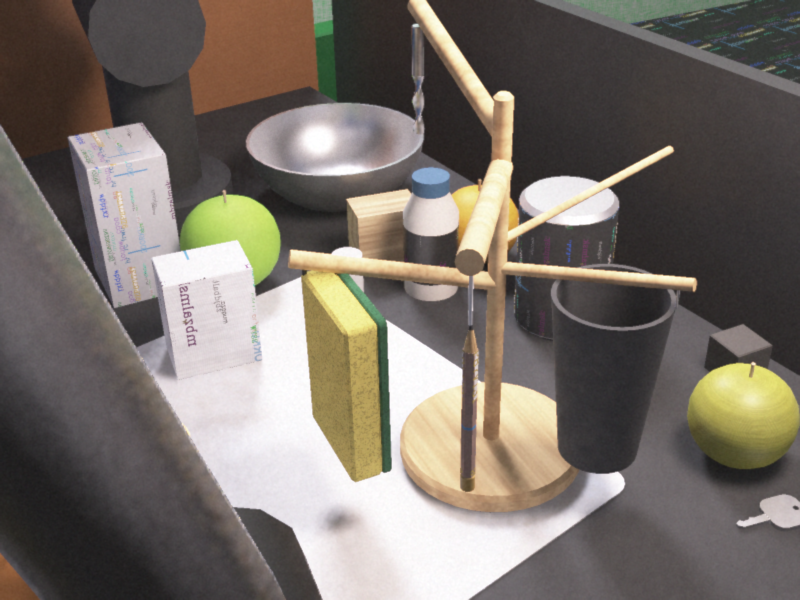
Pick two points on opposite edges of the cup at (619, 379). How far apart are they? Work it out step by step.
Physical span ≈ 5.6 cm
Edge pixels: (555, 374), (655, 383)
Apparent span = √((655 - 555)² + (383 - 374)²) = 100 px
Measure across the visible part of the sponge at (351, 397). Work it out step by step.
Physical span ≈ 12.2 cm
Edge pixels: (341, 274), (359, 481)
Apparent span = √((359 - 341)² + (481 - 274)²) = 208 px
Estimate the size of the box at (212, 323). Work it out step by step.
Physical span ≈ 9.2 cm
Edge pixels: (199, 248), (220, 369)
Apparent span = √((220 - 199)² + (369 - 248)²) = 123 px
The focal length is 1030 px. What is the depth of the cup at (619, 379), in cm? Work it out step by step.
Distance = focal length · physical span / apparent span = 1030 · 5.6 / 100 = 57.7 cm
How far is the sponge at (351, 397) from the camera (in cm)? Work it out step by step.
Distance = focal length · physical span / apparent span = 1030 · 12.2 / 208 = 60.4 cm
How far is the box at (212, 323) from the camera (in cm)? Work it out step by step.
Distance = focal length · physical span / apparent span = 1030 · 9.2 / 123 = 77.0 cm
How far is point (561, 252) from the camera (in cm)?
75.9
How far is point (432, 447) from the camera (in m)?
0.68
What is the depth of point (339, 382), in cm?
58.5
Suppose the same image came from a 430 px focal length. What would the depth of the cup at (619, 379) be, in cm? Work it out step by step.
Distance = focal length · physical span / apparent span = 430 · 5.6 / 100 = 24.1 cm
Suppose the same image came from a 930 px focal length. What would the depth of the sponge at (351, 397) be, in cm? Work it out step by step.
Distance = focal length · physical span / apparent span = 930 · 12.2 / 208 = 54.5 cm
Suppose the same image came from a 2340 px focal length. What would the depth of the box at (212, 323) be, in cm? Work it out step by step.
Distance = focal length · physical span / apparent span = 2340 · 9.2 / 123 = 175.0 cm
